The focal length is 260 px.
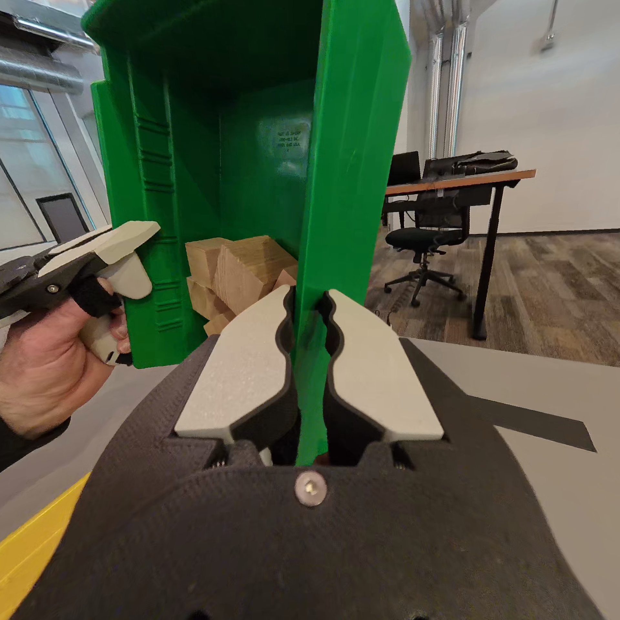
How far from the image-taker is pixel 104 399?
51.4cm

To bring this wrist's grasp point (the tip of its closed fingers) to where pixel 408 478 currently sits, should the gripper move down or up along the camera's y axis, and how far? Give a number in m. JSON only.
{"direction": "down", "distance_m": 0.043}

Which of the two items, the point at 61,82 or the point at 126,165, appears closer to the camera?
the point at 126,165

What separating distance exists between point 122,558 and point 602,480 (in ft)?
1.453

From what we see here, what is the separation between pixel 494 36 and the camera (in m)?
2.975

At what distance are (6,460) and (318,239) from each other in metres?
0.307

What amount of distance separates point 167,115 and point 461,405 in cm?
29.2

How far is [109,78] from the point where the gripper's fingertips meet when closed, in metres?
0.222

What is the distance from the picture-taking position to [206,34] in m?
0.172

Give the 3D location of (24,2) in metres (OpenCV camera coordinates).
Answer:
(-2.486, -2.677, 2.262)

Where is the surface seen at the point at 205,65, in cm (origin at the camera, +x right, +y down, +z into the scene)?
(-8.0, -18.8, 19.9)

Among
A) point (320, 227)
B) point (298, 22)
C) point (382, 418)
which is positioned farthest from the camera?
point (298, 22)

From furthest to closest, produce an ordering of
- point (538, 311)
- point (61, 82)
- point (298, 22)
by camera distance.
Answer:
point (61, 82), point (538, 311), point (298, 22)

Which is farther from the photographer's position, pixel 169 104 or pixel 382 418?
pixel 169 104

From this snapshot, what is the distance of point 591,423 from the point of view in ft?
1.111

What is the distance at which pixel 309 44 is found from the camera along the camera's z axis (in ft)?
0.536

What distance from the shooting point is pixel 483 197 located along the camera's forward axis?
1290mm

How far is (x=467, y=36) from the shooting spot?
10.047ft

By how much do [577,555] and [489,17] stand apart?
4.775 m

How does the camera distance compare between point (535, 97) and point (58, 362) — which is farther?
point (535, 97)

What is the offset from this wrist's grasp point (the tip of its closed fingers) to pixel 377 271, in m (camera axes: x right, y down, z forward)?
(0.811, -0.459, 2.993)

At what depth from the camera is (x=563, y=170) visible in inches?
124.62

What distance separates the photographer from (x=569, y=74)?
9.323 feet

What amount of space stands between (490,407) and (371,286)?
7.829 feet

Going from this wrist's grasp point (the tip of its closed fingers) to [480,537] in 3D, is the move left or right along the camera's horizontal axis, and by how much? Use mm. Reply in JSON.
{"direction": "right", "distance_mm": 28}

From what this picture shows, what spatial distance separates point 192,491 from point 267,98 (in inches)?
10.35

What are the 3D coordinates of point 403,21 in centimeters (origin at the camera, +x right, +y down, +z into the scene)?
(102.4, -315.0, 284.0)
